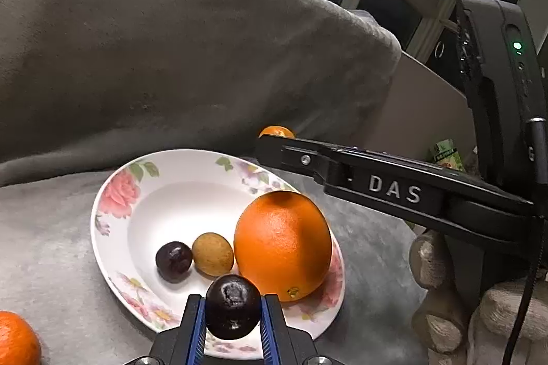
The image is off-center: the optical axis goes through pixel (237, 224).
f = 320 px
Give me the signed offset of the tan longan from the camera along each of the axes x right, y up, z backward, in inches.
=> (-0.5, -0.8, -7.9)
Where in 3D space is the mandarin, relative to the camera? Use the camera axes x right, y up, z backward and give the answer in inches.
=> (-4.1, -2.3, -4.3)
